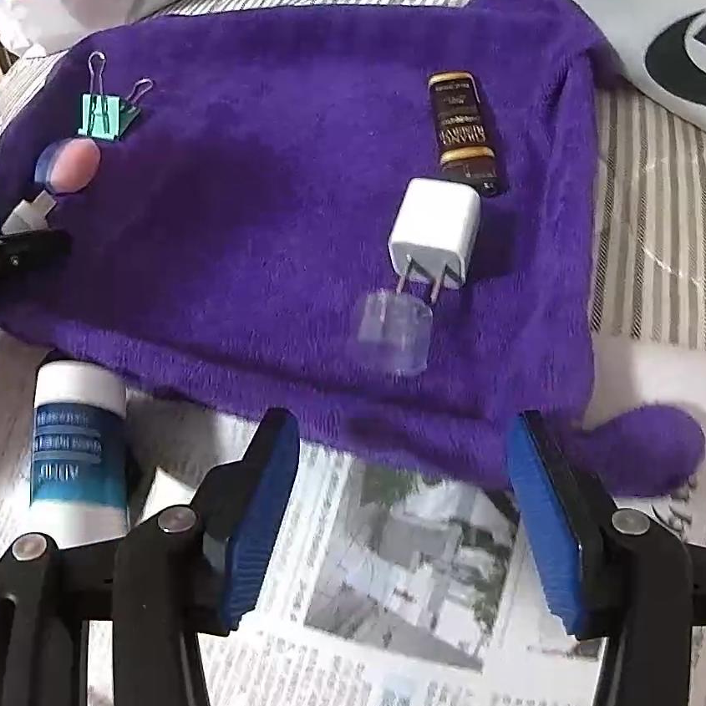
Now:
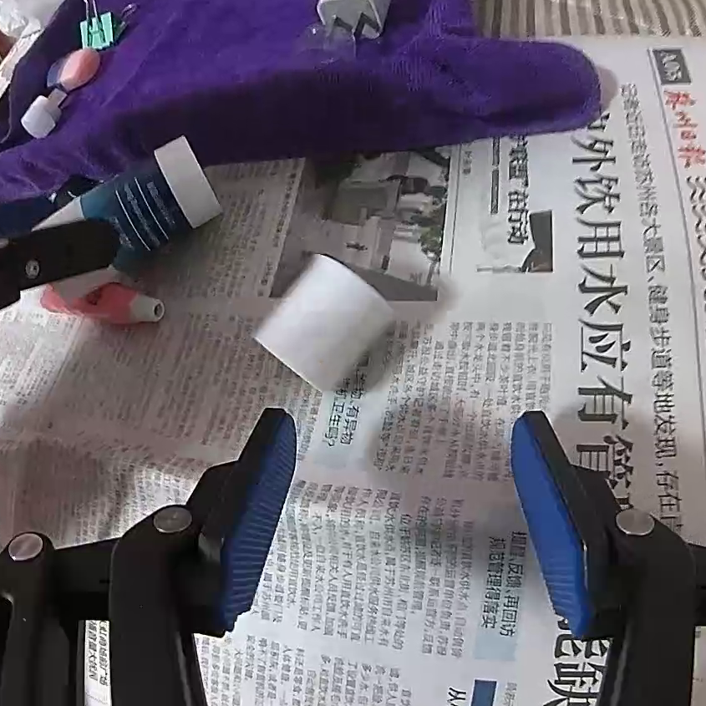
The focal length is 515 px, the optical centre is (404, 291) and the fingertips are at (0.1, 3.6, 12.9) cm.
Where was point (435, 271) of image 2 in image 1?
[485, 642]
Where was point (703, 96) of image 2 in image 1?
out of view
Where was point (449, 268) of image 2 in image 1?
[499, 641]
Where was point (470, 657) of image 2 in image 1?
out of view
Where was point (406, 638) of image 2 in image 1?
out of view
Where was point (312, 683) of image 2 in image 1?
out of view
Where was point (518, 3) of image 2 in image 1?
[624, 260]
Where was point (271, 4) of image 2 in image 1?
[318, 159]
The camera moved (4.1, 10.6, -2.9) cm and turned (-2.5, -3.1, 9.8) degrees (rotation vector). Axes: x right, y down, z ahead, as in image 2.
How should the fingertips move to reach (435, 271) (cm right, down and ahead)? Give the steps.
Match in image 1: (485, 642)
Lens distortion: too large to triangulate
Depth ≈ 16.7 cm
Right of the camera = (x - centre x) · depth / focal length = (435 - 404) · 16.7 / 515 = 1.0 cm
Down from the camera = (y - centre y) · depth / focal length = (271 - 291) · 16.7 / 515 = -0.6 cm
Offset = (right, down, depth) - fingertips = (1.0, -0.6, 16.7) - (0.1, 3.6, 12.9) = (0.9, -4.2, 3.8) cm
Would the fingertips close on that exact spot? no
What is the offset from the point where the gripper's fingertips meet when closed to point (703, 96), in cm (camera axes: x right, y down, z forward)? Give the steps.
Match in image 1: out of view, so can't triangulate
Depth ≈ 16.1 cm
Right of the camera ≈ 11.3 cm
Down from the camera ≈ -7.4 cm
Offset = (right, down, depth) - fingertips = (11.3, -7.4, 16.1) - (0.1, 3.6, 12.9) = (11.2, -11.0, 3.2) cm
Would the fingertips close on that exact spot? no
